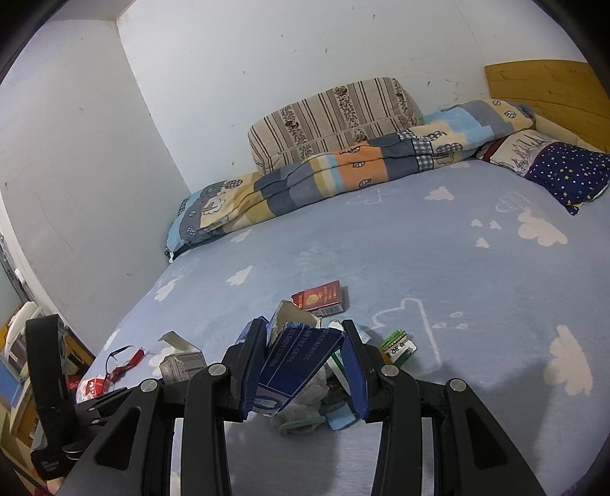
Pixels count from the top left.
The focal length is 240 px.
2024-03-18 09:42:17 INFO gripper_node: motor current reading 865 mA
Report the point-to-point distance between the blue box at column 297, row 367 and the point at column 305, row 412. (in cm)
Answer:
Somewhere around 15.0 centimeters.
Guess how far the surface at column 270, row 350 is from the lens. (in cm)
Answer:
Maybe 10.8 centimeters.
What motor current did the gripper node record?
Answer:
865 mA
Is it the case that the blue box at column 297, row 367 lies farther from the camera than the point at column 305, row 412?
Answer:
No
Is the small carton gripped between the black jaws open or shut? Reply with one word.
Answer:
Open
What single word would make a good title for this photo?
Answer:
Grasping
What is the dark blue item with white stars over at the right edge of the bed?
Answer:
A pillow
